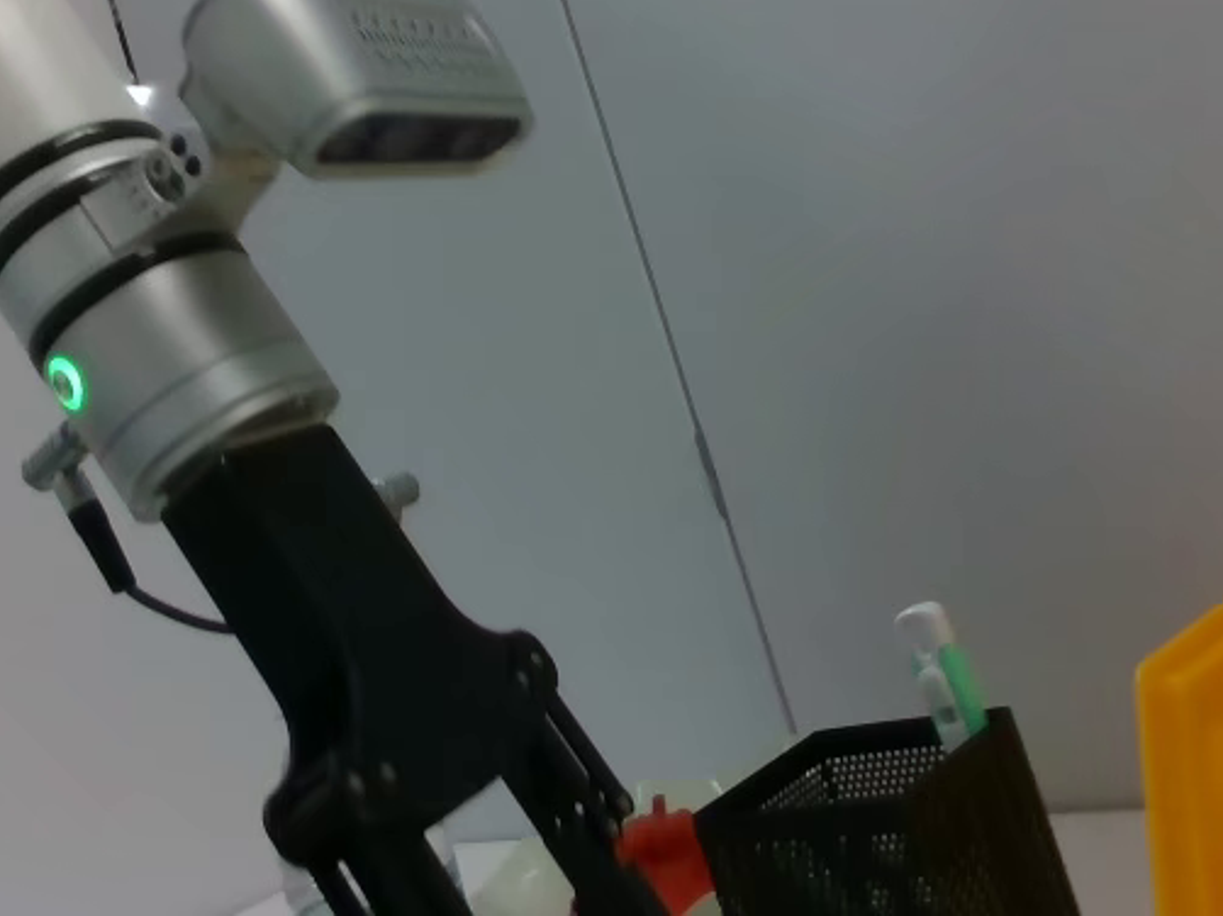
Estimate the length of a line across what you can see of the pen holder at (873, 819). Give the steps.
True size: about 9.8 cm
Edge pixels: (700, 812), (1043, 812)
Apparent size = 1043 - 700 = 343 px
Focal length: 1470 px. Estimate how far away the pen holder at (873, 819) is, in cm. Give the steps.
Distance = focal length * true size / apparent size = 1470 * 9.8 / 343 = 42.0 cm
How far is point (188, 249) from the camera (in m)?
0.379
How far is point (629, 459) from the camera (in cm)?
82.4
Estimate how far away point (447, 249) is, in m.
0.895
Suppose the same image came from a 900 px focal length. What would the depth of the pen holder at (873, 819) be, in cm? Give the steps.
Distance = focal length * true size / apparent size = 900 * 9.8 / 343 = 25.7 cm
